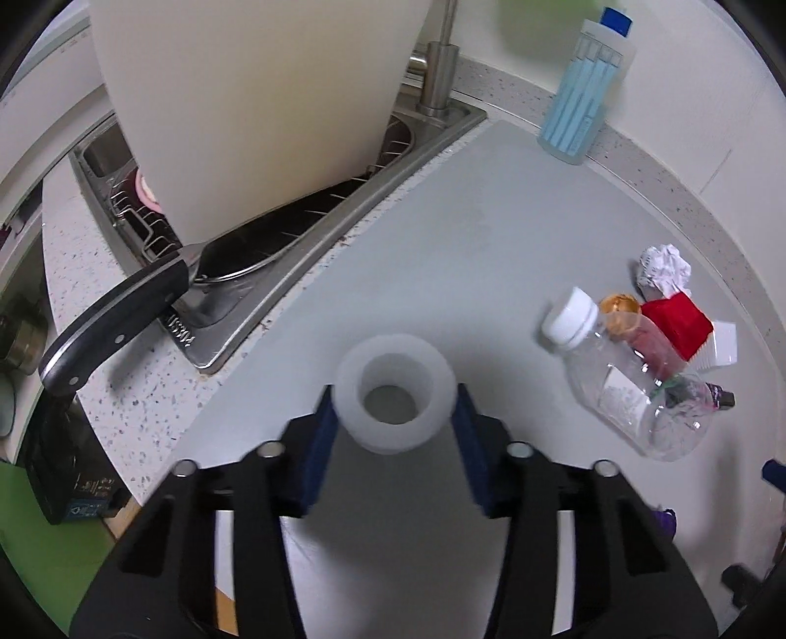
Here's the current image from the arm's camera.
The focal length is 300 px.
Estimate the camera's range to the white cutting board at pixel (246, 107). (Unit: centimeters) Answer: 11.6 centimeters
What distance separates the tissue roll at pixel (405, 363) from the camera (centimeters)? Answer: 11.6 centimeters
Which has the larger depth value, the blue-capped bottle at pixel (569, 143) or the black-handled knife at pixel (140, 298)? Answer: The blue-capped bottle
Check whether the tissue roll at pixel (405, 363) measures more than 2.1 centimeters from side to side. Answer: Yep
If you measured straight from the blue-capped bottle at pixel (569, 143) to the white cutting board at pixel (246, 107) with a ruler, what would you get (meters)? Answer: 0.321 meters
